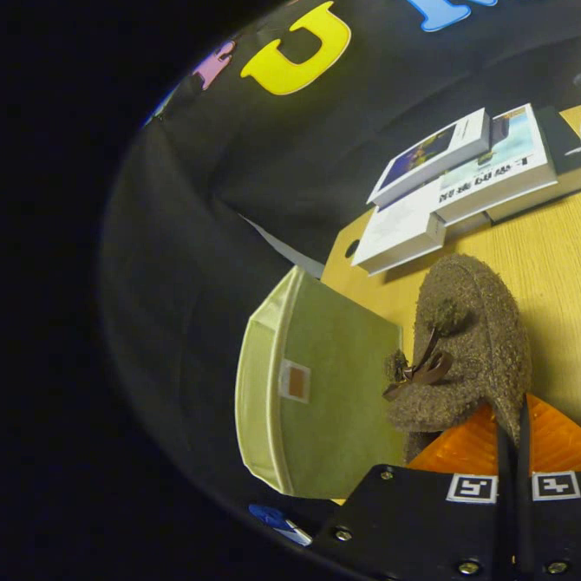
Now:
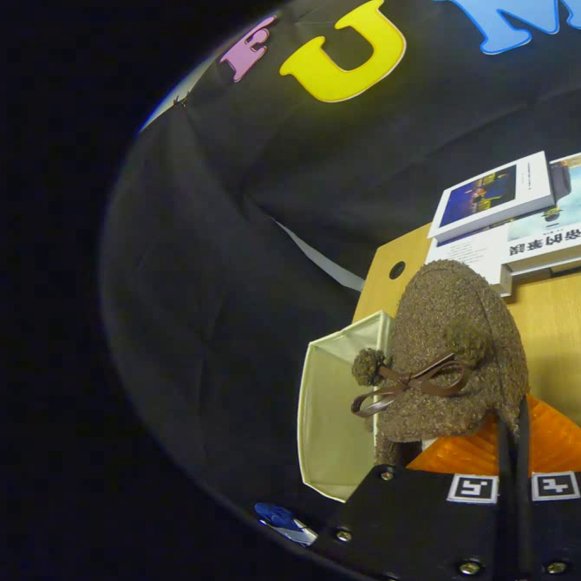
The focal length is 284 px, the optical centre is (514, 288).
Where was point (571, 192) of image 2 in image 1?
[508, 136]
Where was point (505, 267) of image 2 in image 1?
[434, 216]
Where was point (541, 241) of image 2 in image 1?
[470, 183]
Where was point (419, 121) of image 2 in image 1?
[366, 100]
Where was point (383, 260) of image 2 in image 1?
[342, 242]
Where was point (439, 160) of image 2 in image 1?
[388, 137]
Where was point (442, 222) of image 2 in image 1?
[381, 186]
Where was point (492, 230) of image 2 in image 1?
[428, 185]
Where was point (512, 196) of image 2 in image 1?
[446, 148]
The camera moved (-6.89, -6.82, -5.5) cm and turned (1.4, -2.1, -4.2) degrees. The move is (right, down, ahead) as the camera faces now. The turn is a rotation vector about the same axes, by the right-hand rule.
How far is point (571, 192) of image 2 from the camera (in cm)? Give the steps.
In image 1: (508, 136)
Lens distortion: too large to triangulate
Depth ≈ 42.1 cm
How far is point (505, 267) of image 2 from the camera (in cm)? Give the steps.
In image 1: (434, 216)
Lens distortion: too large to triangulate
Depth ≈ 40.9 cm
